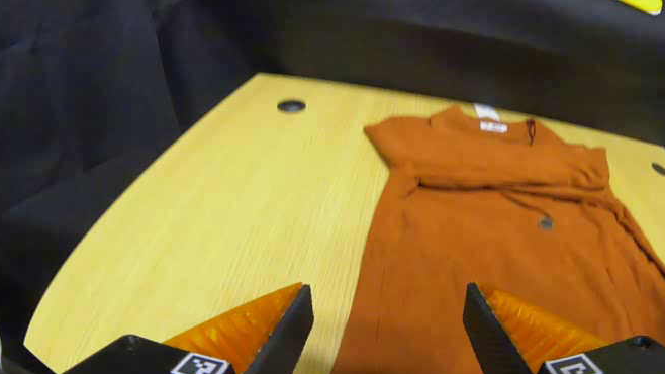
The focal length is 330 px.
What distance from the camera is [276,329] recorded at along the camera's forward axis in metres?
0.110

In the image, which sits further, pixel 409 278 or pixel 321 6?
pixel 321 6

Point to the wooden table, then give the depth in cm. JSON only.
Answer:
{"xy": [226, 213], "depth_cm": 36.2}

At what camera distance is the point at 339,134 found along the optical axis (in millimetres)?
503

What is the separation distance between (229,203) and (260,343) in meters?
0.291

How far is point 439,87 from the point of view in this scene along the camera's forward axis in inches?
23.37

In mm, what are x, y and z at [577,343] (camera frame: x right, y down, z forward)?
(80, 66, 76)

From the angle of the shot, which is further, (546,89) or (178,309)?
(546,89)

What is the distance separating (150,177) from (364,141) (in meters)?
0.329

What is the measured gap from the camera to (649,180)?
0.418m

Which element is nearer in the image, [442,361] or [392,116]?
[442,361]

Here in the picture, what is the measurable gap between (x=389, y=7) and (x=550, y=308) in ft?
1.815

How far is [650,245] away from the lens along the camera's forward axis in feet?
0.902

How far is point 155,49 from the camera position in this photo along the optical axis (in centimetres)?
58.4

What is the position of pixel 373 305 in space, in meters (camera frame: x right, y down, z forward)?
(0.032, 0.121, 0.270)

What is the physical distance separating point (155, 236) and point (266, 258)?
13.9cm

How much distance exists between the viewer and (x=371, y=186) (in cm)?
40.5

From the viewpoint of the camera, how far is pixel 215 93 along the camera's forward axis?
2.321ft
